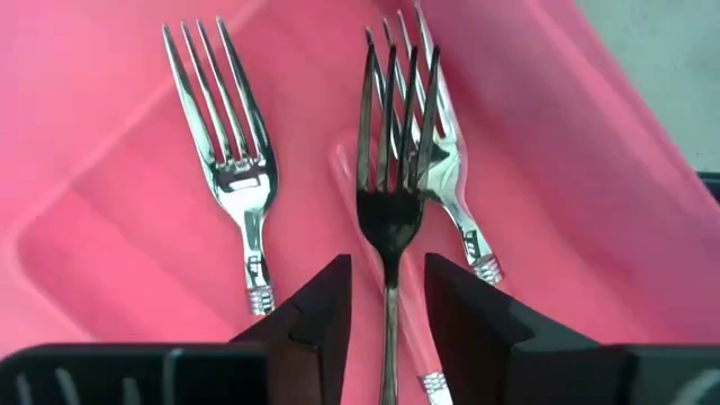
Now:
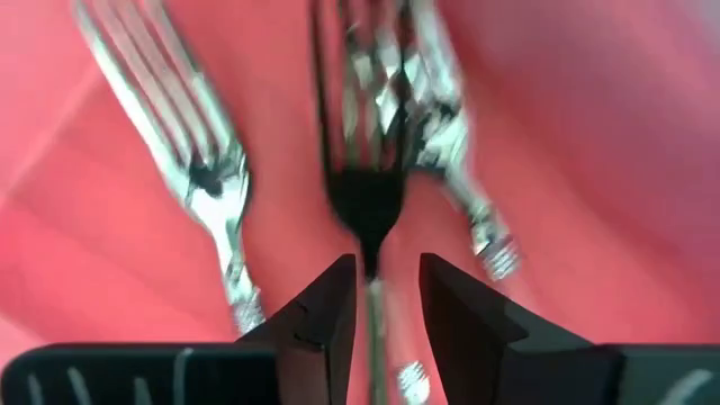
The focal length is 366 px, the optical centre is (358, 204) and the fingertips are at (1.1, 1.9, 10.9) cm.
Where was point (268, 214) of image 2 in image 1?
[289, 215]
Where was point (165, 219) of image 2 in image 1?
[202, 213]
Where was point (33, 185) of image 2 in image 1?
[92, 179]
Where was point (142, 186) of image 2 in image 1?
[187, 184]
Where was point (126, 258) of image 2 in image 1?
[162, 245]
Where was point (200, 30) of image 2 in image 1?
[254, 62]
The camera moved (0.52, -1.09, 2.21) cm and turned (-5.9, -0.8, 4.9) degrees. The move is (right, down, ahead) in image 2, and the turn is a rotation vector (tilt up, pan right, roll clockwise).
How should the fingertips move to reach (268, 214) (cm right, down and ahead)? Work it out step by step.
Same point in image 1: (289, 215)
Lens distortion: small
Corrected for the turn = (289, 215) rotated by (5.9, 0.8, -4.9) degrees = (294, 183)
Disparity in y = 183 − 214 = -31 px
Pixels from centre = 183 − 204 = -21 px
Depth = (focal length × move down − pixels from centre × move ahead) ÷ disparity = (366 × (-1.09) − (-21) × 2.21) ÷ (-31) = (-398.94 − (-46.41)) ÷ (-31) = -352.53 ÷ (-31) = 11.4 cm
Right of the camera = (x − centre x) × depth ÷ focal length = (268 − 358) × 11.4 ÷ 366 = -2.8 cm
Down from the camera = (y − centre y) × depth ÷ focal length = (214 − 204) × 11.4 ÷ 366 = 0.3 cm
From the fingertips = (right, down, depth) − fingertips = (-2.8, 0.3, 11.4) − (1.1, 1.9, 10.9) = (-3.9, -1.6, 0.5) cm
Between the fingers? maybe
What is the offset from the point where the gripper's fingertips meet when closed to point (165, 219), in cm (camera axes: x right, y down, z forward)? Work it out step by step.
Same point in image 1: (202, 213)
Lens distortion: small
Corrected for the turn = (202, 213) rotated by (5.9, 0.8, -4.9) degrees = (208, 188)
Disparity in x = 208 − 165 = 43 px
Pixels from centre = 208 − 358 = -150 px
Depth = (focal length × move right − pixels from centre × move ahead) ÷ disparity = (366 × 0.52 − (-150) × 2.21) ÷ 43 = (190.32 − (-331.5)) ÷ 43 = 521.82 ÷ 43 = 12.1 cm
Right of the camera = (x − centre x) × depth ÷ focal length = (165 − 358) × 12.1 ÷ 366 = -6.4 cm
Down from the camera = (y − centre y) × depth ÷ focal length = (219 − 204) × 12.1 ÷ 366 = 0.5 cm
From the fingertips = (right, down, depth) − fingertips = (-6.4, 0.5, 12.1) − (1.1, 1.9, 10.9) = (-7.5, -1.4, 1.2) cm
Between the fingers? no
